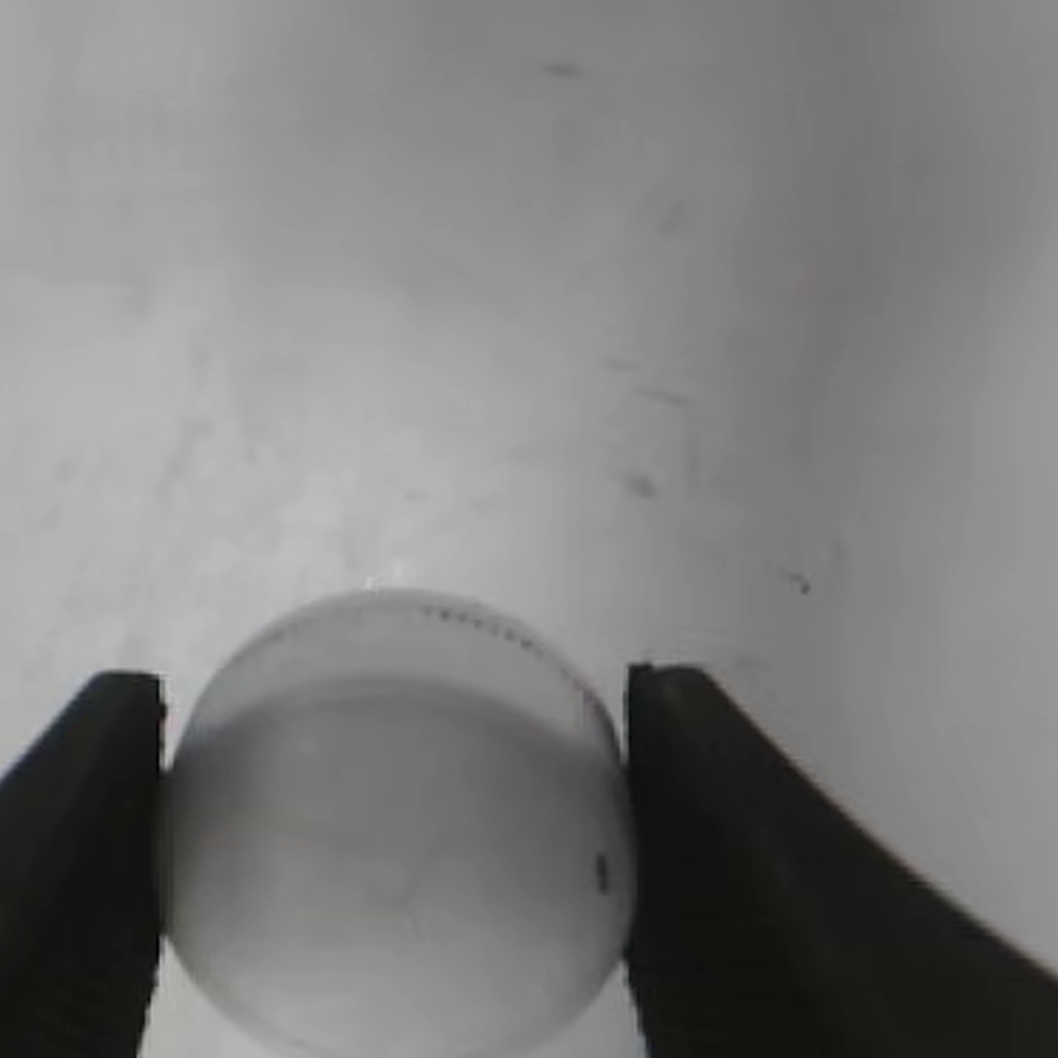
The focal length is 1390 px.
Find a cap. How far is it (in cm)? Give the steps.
Location: (393, 829)
Edges: (163, 834), (629, 834)
Span in pixels = 629 - 163 = 466 px
True span ~ 3.7 cm
Distance from the camera = focal length * true span / span in pixels = 1390 * 3.7 / 466 = 11.0 cm
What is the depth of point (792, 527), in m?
0.215
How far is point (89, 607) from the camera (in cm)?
22.1
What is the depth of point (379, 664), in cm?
10.8
